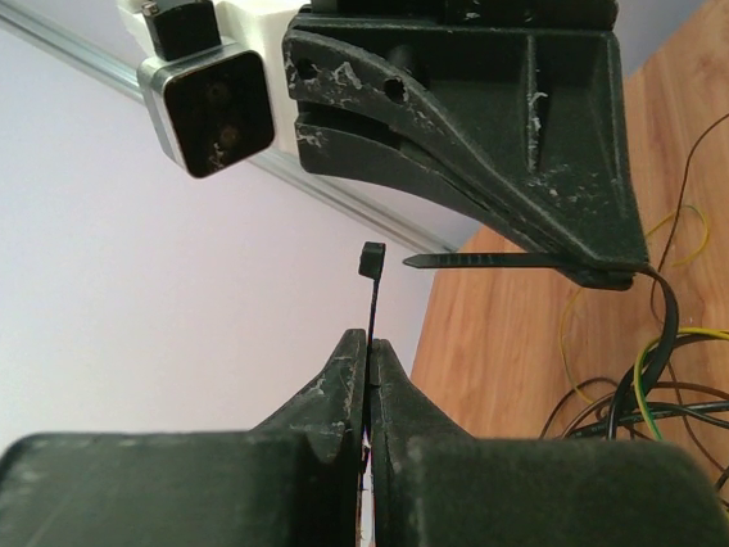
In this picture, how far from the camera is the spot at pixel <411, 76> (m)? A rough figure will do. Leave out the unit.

0.14

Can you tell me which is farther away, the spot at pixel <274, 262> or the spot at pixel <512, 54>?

spot at pixel <274, 262>

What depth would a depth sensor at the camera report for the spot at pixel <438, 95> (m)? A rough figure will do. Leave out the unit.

0.16

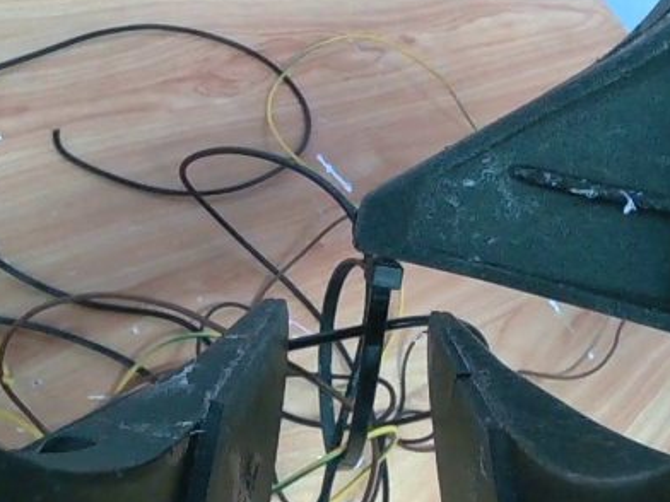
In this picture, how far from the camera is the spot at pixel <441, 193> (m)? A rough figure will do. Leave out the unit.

0.14

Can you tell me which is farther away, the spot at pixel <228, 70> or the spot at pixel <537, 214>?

spot at pixel <228, 70>

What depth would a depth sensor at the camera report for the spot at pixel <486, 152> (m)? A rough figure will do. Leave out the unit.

0.14

